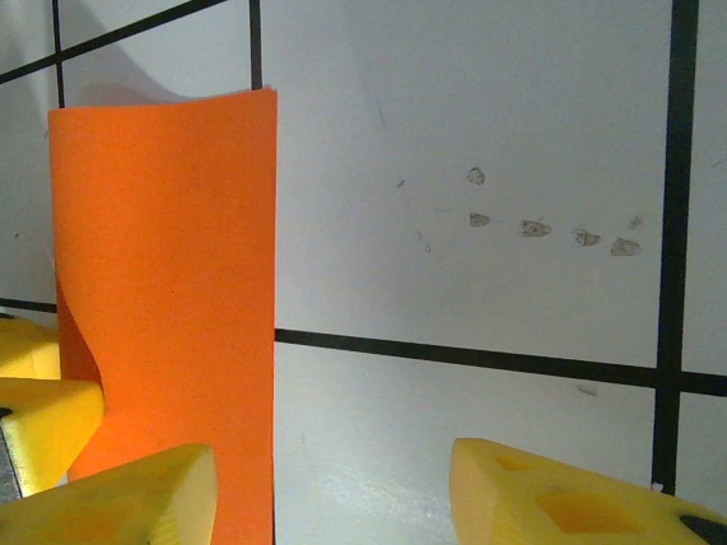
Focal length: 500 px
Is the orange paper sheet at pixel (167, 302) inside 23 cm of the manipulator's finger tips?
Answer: yep
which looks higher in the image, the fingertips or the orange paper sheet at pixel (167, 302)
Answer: the orange paper sheet at pixel (167, 302)
